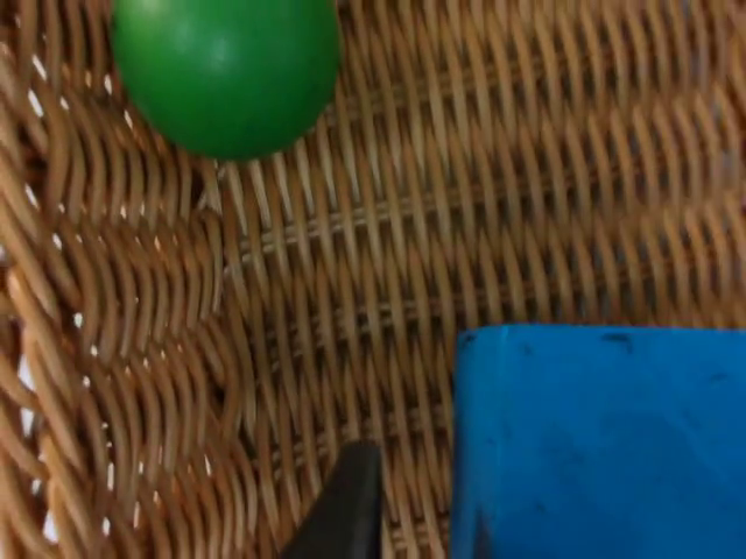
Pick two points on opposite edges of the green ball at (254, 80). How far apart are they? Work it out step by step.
Real size ≈ 4.1 cm
Endpoints: (121, 80), (335, 80)
Apparent size = 335 − 121 = 214 px
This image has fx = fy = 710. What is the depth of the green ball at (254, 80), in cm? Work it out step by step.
Distance = focal length × real size / apparent size = 710 × 4.1 / 214 = 13.6 cm
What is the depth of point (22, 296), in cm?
11.6
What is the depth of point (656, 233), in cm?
16.8
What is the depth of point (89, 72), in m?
0.140
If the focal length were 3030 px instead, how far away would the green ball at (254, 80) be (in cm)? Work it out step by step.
Distance = focal length × real size / apparent size = 3030 × 4.1 / 214 = 58.1 cm
